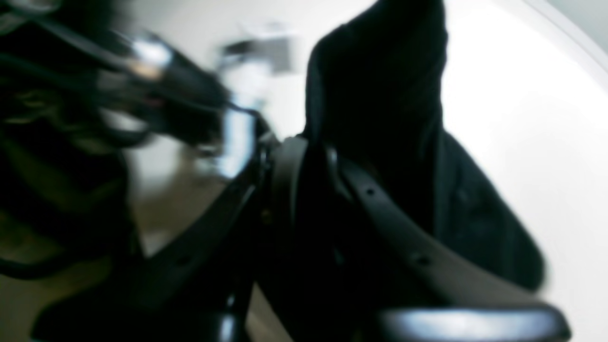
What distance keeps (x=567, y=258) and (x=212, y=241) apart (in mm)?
319

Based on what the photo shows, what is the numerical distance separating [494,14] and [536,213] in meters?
0.332

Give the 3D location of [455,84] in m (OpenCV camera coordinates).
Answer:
(0.191, -0.110, 0.328)

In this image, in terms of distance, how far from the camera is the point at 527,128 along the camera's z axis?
303mm

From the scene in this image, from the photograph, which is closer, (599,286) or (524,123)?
(599,286)

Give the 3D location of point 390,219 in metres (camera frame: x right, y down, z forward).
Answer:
(0.023, 0.013, 0.071)

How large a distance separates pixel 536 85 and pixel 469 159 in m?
0.179

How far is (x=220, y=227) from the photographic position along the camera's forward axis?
0.068m

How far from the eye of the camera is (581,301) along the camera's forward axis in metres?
0.216

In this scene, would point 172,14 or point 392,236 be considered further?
point 172,14

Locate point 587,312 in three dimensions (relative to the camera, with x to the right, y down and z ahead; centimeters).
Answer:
(23.7, 11.8, 21.2)

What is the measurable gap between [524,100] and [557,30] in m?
0.197

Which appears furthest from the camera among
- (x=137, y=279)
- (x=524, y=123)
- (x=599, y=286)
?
(x=524, y=123)

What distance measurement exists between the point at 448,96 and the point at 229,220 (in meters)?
0.333

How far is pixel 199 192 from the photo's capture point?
0.843ft

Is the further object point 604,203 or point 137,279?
point 604,203

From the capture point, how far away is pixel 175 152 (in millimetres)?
274

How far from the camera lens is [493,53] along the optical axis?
36.1 centimetres

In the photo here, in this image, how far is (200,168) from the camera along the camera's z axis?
26.7cm

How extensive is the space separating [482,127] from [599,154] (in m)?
0.133

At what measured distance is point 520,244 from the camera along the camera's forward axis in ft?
0.740

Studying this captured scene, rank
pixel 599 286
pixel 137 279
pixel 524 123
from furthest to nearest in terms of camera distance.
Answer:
pixel 524 123, pixel 599 286, pixel 137 279

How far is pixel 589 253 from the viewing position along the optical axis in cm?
23.6
